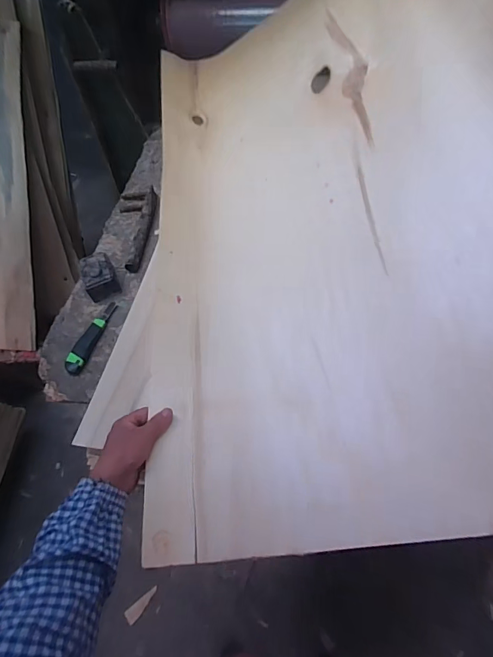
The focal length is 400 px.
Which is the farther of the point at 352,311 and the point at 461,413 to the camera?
the point at 352,311

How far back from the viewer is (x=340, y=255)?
27.11 inches

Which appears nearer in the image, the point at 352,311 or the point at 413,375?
the point at 413,375

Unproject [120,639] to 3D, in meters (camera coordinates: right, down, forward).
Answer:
(-0.365, 0.900, 1.151)

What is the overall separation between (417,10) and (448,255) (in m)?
0.50

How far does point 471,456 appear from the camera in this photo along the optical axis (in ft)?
1.64

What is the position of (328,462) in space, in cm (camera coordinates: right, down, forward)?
(11.7, 19.1, 56.5)

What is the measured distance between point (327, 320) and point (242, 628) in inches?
41.51

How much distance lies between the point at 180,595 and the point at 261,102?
1402mm

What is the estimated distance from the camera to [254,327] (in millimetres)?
675

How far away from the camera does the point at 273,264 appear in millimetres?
717

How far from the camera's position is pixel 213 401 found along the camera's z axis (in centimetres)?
61.3

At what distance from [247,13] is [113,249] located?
0.87 metres

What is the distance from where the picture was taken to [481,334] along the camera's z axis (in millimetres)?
533

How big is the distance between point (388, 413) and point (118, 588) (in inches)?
43.02

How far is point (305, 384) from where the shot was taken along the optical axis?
2.025 feet

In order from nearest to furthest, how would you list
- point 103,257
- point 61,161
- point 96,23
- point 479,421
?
point 479,421, point 103,257, point 96,23, point 61,161

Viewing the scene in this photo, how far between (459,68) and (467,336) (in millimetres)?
446

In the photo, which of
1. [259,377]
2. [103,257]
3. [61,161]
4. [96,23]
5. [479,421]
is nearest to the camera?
[479,421]

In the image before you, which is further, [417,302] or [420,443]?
[417,302]

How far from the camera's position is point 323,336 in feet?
2.11

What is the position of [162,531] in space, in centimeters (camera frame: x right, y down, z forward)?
(-10.6, 25.8, 50.4)

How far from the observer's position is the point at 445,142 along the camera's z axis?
0.64 metres
